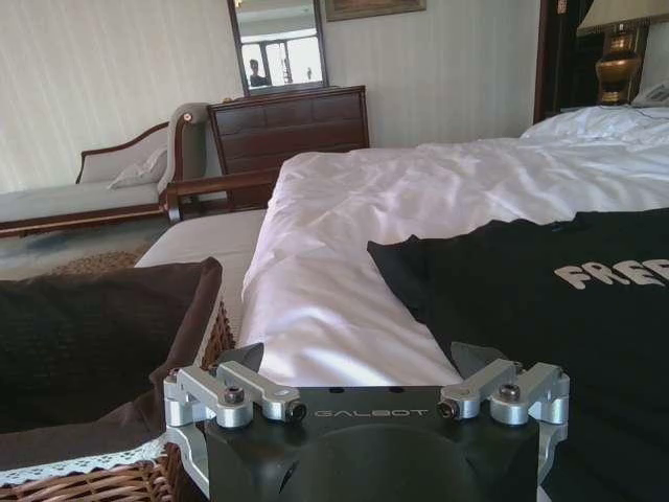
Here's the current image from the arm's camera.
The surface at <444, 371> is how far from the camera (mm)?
around 365 millimeters
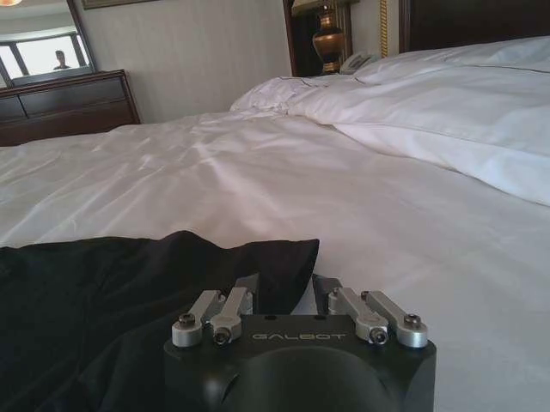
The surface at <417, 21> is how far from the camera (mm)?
around 1671 millimeters
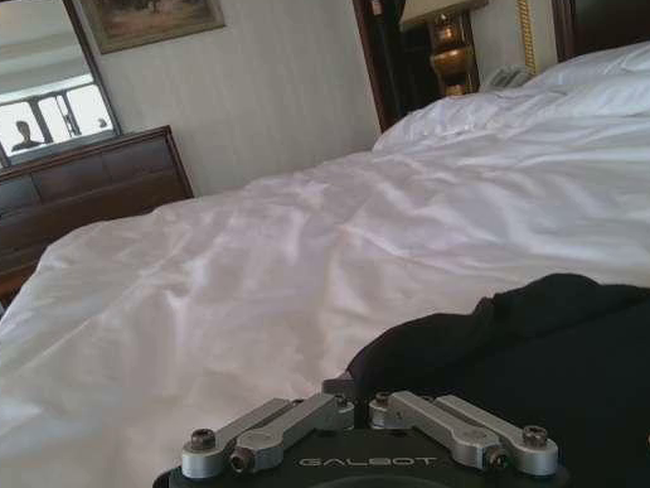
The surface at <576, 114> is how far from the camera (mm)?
around 1022 millimeters
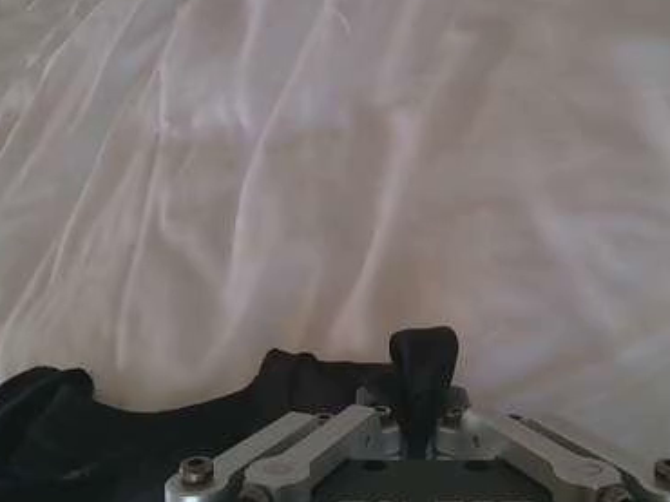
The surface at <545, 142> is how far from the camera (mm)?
around 307 millimeters
